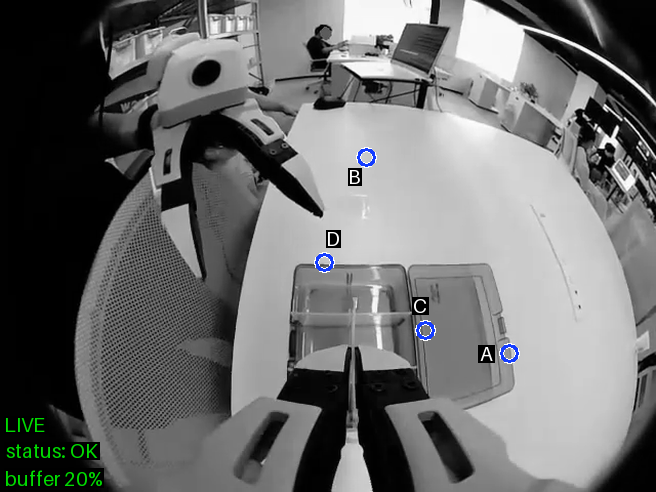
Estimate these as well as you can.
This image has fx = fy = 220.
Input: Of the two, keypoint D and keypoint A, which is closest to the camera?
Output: keypoint A
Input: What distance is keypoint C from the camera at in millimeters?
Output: about 201 mm
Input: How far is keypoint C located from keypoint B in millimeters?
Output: about 349 mm
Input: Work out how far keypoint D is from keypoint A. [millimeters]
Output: about 260 mm
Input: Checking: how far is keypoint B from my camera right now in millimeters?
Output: about 415 mm
